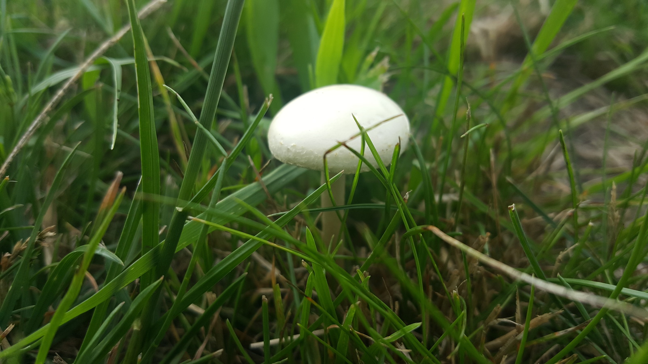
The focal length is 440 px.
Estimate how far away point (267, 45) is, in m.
0.163
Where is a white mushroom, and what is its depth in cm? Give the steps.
Pixel: (333, 128)
Edges: (282, 161), (397, 104)
Apparent size = √((397 − 282)² + (161 − 104)²) = 128 px
Real size ≈ 3.3 cm
Depth = focal length × real size / apparent size = 440 × 3.3 / 128 = 11.3 cm
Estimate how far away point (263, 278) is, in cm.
12.7
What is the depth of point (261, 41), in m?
0.162
